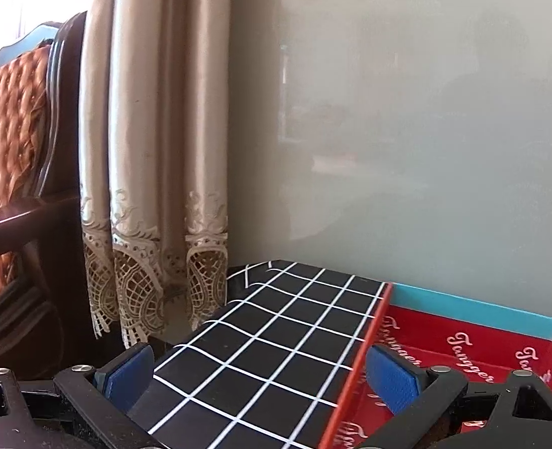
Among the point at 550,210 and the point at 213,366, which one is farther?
the point at 550,210

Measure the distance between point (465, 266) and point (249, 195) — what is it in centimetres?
32.5

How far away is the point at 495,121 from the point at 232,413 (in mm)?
427

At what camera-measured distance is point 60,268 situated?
0.52 meters

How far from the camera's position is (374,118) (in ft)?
1.51

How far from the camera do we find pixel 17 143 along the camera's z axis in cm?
52.0

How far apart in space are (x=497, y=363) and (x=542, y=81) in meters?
0.34

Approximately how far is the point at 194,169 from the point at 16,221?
259 millimetres

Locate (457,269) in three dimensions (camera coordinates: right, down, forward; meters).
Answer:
(0.239, 0.054, 0.449)

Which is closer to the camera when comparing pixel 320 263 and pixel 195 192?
pixel 195 192

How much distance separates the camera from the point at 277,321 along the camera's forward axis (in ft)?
1.13

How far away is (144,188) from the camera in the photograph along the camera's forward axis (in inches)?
17.83

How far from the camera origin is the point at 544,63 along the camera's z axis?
344 mm

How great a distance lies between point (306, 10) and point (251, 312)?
0.40 meters

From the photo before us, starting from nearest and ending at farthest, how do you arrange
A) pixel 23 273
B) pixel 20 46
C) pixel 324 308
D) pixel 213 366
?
pixel 213 366, pixel 324 308, pixel 23 273, pixel 20 46

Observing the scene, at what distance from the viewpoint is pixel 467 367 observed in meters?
0.28

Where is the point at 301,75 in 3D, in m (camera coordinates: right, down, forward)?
(0.035, -0.205, 0.487)

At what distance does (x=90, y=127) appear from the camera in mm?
430

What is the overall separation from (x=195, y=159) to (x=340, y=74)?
0.22 meters

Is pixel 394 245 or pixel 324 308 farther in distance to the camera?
pixel 394 245

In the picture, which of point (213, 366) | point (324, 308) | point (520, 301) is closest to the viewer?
point (213, 366)

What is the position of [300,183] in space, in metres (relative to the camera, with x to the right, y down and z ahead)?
(0.034, -0.058, 0.523)

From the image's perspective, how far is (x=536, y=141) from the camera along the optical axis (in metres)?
0.37
